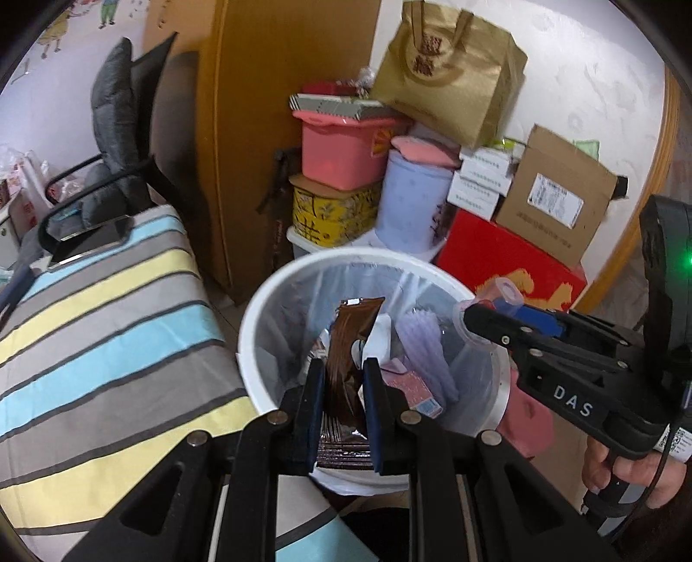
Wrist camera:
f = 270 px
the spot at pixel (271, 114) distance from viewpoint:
0.531 m
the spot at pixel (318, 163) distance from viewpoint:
0.634 m
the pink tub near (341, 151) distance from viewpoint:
0.573 m
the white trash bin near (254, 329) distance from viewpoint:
0.201 m
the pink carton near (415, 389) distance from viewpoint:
0.223 m
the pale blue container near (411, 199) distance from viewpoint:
0.613 m
